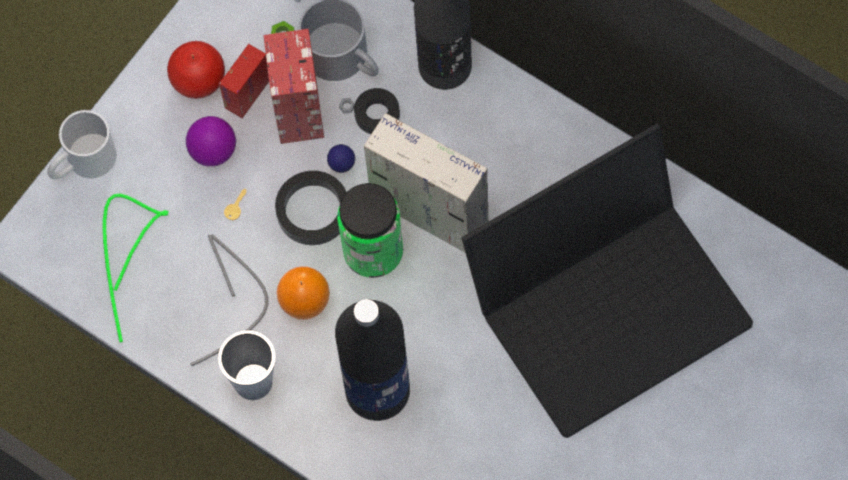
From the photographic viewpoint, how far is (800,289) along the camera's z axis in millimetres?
3903

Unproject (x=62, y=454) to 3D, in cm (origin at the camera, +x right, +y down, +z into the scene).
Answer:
(-60.7, 36.0, 481.9)

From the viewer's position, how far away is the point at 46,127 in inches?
198.43

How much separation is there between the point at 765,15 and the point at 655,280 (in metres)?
1.29

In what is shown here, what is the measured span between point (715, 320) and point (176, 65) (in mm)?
823

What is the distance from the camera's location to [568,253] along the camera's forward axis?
388.5 centimetres

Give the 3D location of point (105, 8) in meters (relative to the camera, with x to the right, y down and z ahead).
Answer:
(-0.568, -0.413, 5.122)

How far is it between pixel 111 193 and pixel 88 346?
0.94 metres

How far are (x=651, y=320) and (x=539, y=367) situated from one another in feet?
0.54

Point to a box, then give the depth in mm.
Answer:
[293, 86], 3858 mm

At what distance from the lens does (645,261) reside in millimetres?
3912

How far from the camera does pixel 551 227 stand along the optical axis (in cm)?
382.1

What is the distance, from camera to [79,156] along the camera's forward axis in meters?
3.92

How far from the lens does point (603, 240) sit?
390.8 centimetres

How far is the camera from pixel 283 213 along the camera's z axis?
3.94 meters
